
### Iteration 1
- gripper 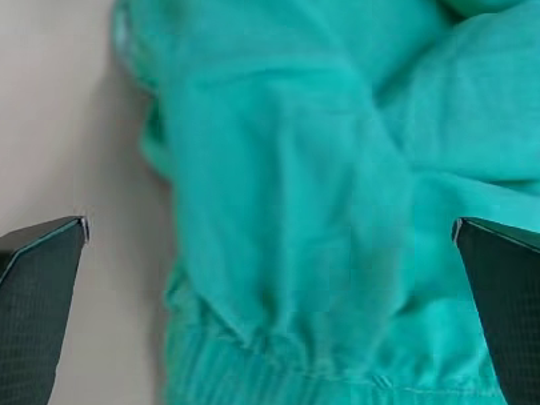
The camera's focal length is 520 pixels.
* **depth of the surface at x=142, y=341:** 12cm

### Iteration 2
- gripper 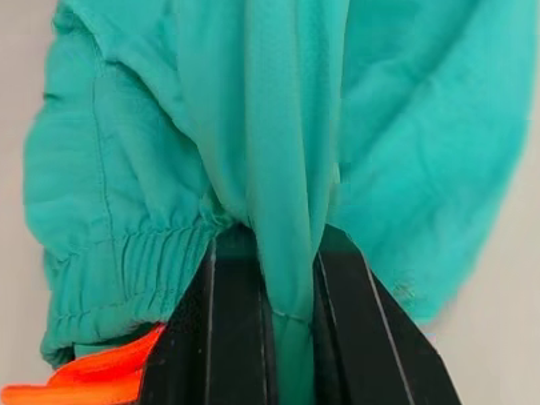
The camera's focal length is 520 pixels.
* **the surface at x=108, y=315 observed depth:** 11cm
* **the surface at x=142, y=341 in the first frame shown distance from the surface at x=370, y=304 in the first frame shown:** 5cm
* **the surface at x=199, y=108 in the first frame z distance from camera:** 12cm
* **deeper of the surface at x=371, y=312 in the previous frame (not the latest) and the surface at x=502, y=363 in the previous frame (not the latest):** The surface at x=371, y=312 in the previous frame (not the latest)
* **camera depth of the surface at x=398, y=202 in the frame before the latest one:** 12cm
